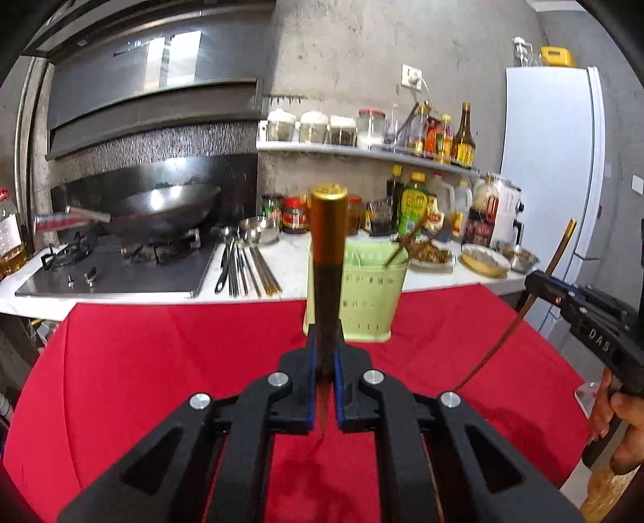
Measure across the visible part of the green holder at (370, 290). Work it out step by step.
True span ≈ 16.0 cm
Edges: (369, 341), (377, 241)
Span in the image = sqrt((377 - 369)^2 + (341 - 241)^2) = 100 px
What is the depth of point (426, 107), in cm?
65.6
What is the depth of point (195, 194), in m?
0.653
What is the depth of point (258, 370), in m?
0.306
